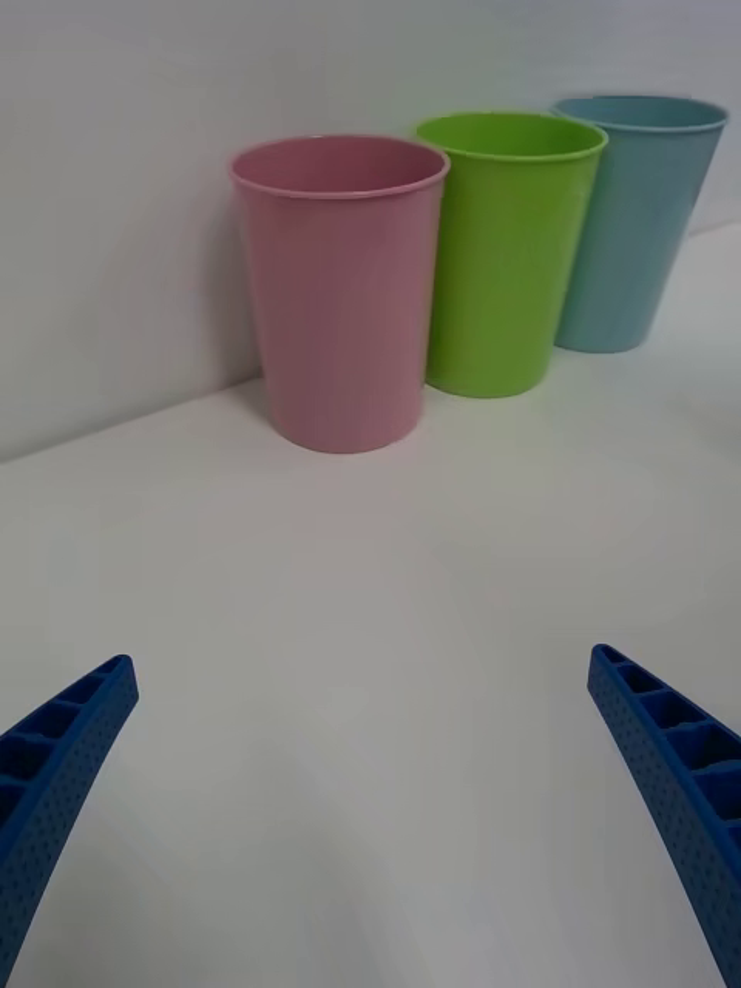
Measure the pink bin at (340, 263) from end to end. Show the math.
Real size ≈ 26.7 cm
Endpoints: (340, 136), (340, 451)
Size in pixels = 451 - 136 = 315 px
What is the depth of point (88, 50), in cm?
41.5
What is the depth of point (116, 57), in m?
0.425
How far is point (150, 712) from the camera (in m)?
0.362
